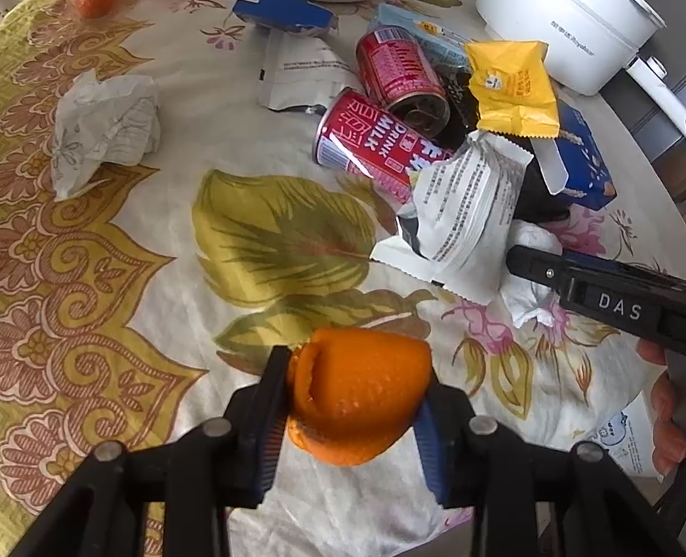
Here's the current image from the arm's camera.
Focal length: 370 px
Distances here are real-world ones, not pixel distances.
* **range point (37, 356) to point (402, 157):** 21.7cm
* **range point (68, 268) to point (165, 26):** 22.7cm
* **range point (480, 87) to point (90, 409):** 31.4cm
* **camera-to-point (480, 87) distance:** 23.1cm
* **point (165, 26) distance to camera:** 23.6cm
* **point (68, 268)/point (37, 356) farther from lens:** Point (68, 268)
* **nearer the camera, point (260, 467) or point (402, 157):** Point (260, 467)
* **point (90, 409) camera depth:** 13.7cm
